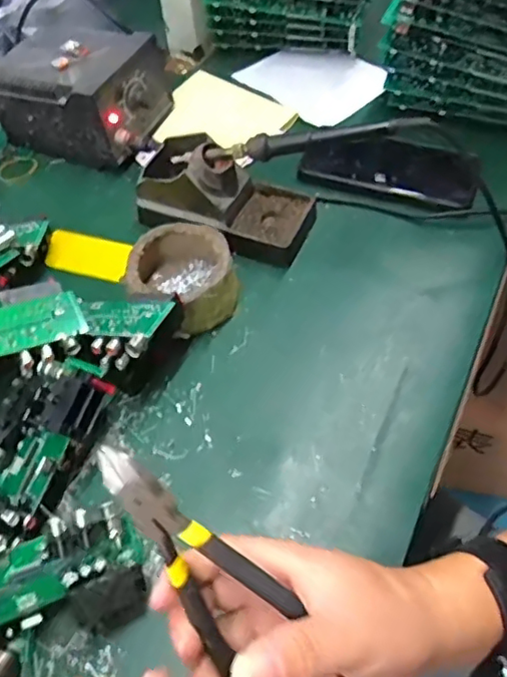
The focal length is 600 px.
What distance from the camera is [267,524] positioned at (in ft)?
1.30

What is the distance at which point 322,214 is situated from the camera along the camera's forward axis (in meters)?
0.54

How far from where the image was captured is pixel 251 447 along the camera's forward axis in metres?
0.43

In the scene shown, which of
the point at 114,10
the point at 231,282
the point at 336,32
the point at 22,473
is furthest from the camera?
the point at 114,10

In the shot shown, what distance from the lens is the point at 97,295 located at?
0.51 metres

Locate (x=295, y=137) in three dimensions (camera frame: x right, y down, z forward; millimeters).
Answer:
(34, -163, 478)

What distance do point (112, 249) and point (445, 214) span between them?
11.79 inches

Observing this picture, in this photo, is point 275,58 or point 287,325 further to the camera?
point 275,58

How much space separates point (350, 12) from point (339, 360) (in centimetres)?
40.6

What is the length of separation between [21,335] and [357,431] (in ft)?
0.79

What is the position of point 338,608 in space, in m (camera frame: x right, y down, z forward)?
(0.038, 0.120, 0.279)

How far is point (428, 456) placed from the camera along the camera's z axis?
0.41 meters

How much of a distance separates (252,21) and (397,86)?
0.19m

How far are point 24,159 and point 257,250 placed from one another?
28.5 centimetres

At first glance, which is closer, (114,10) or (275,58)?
(275,58)

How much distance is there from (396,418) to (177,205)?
25.7 cm

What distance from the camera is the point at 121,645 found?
363 millimetres

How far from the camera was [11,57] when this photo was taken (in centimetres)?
59.4

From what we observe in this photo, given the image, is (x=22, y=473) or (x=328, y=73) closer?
(x=22, y=473)

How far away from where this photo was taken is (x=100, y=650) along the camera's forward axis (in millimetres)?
361

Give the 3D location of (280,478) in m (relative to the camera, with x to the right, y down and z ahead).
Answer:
(0.018, 0.094, 0.412)

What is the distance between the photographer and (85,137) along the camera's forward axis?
0.57 meters

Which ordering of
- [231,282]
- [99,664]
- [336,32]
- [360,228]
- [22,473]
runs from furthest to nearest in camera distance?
1. [336,32]
2. [360,228]
3. [231,282]
4. [22,473]
5. [99,664]
